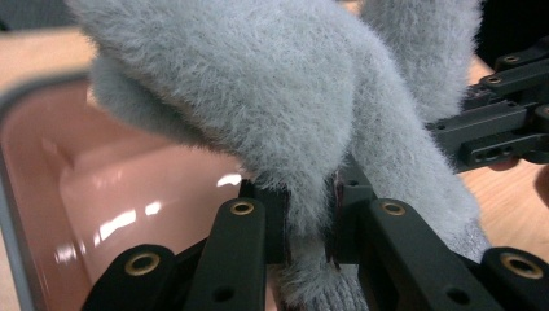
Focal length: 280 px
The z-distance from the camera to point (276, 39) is 8.1 centimeters.
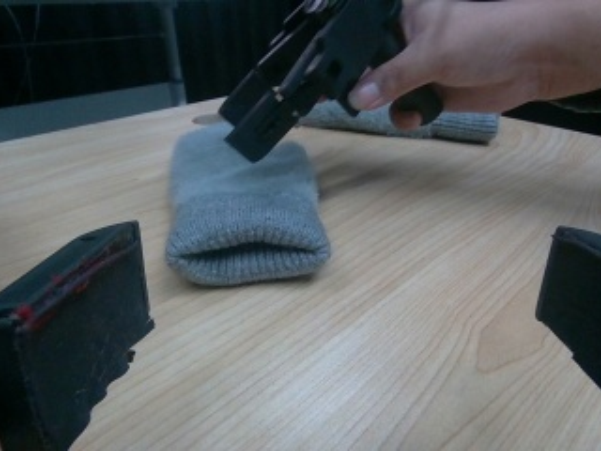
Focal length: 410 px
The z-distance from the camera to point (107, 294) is 7.4 centimeters.
